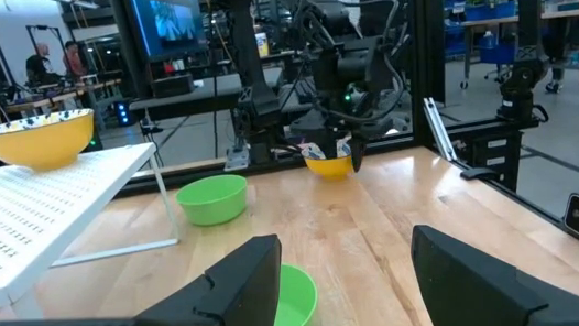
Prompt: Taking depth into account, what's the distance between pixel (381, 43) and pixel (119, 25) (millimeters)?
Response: 861 mm.

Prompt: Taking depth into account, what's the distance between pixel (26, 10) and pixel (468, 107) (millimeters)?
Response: 4973 mm.

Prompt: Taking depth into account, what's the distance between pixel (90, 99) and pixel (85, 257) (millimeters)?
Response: 4396 mm.

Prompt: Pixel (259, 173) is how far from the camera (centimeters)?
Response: 77.7 cm.

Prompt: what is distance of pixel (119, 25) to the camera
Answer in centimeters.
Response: 106.8 cm.

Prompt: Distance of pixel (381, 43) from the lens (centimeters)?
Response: 51.9 cm.

